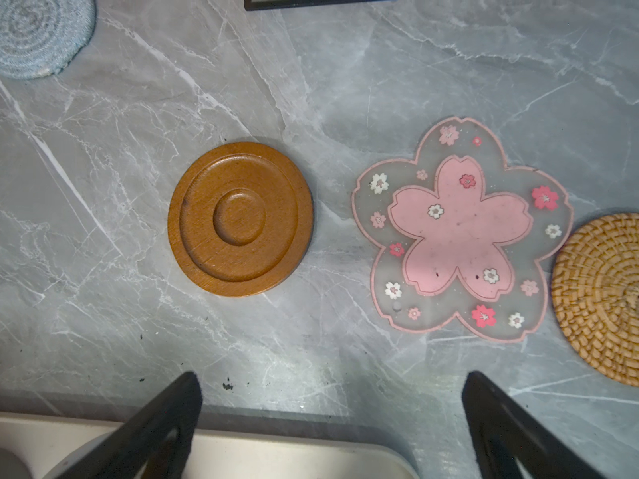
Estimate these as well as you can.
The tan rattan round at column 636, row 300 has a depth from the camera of 7 inches.
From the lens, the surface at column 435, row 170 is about 8 inches away.
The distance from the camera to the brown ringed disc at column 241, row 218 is 8 inches.
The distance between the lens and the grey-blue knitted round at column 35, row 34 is 10 inches.
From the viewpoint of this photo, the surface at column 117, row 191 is 9 inches away.
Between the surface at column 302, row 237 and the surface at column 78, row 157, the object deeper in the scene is the surface at column 78, row 157.
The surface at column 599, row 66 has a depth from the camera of 8 inches.
